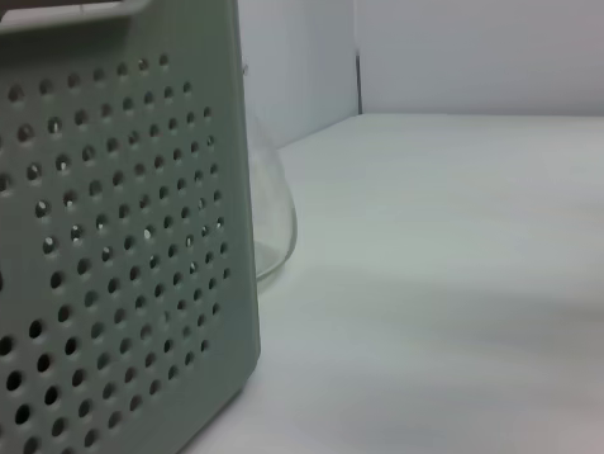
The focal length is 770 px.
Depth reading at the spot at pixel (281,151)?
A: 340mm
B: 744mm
B
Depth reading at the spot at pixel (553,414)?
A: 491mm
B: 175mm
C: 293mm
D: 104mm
C
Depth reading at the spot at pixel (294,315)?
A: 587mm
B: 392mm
B
